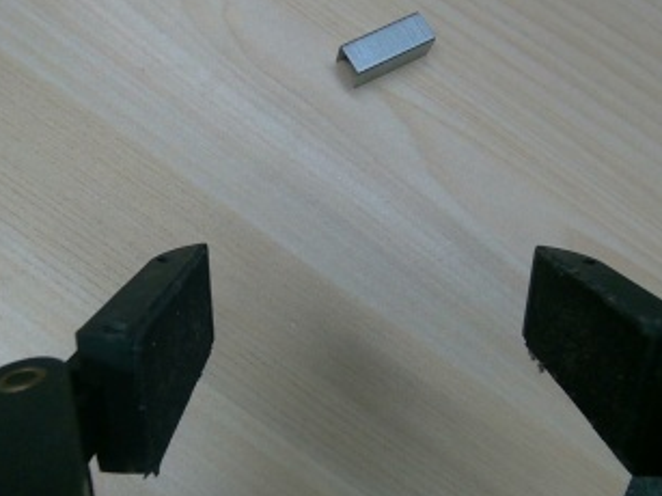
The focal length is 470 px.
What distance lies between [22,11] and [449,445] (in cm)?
20.5

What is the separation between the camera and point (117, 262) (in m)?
0.147

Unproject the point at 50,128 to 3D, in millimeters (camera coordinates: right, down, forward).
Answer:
(-93, -40, 153)

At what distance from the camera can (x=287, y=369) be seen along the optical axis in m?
0.148

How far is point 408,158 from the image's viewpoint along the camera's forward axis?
168 mm

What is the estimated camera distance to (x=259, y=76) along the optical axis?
16.7 centimetres

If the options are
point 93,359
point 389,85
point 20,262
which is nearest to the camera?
point 93,359

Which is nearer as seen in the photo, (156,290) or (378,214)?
(156,290)

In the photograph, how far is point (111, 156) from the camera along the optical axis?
0.154 meters

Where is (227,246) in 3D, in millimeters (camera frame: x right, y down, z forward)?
(-34, 0, 153)

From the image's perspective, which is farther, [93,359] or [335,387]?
[335,387]

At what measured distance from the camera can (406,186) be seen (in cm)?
16.6

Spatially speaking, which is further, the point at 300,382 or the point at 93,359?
the point at 300,382

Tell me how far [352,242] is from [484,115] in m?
0.072

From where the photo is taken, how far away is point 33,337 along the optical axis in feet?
0.459

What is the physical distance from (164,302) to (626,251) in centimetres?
16.7

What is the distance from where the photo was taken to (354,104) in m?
0.170

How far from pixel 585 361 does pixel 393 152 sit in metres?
0.104

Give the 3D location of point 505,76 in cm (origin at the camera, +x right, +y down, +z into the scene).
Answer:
(6.8, -6.7, 18.1)

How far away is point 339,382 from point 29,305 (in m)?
0.099

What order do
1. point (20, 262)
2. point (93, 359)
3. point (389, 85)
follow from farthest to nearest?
1. point (389, 85)
2. point (20, 262)
3. point (93, 359)

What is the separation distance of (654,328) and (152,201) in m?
0.138

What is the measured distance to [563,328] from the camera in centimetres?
8.7
